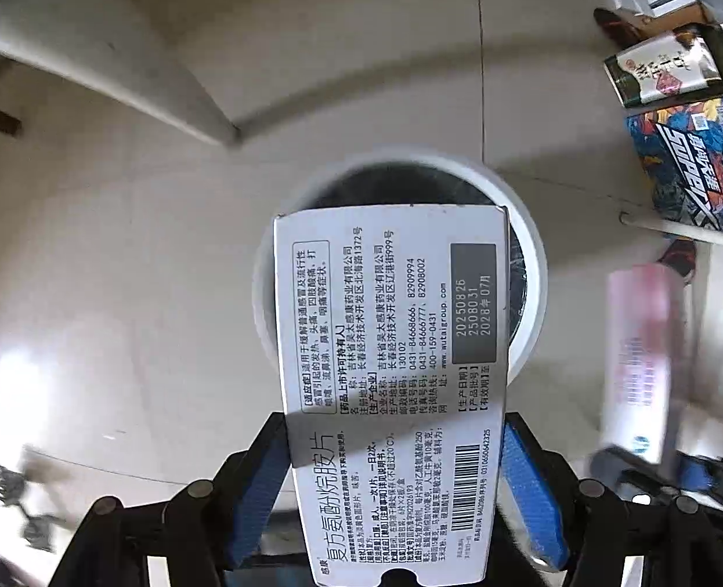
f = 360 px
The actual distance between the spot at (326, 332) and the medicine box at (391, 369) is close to 2.0 centimeters.
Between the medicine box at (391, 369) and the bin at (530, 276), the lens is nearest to the medicine box.
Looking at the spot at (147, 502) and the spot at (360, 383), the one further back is the spot at (147, 502).
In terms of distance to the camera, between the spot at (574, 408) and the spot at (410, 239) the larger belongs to the spot at (574, 408).
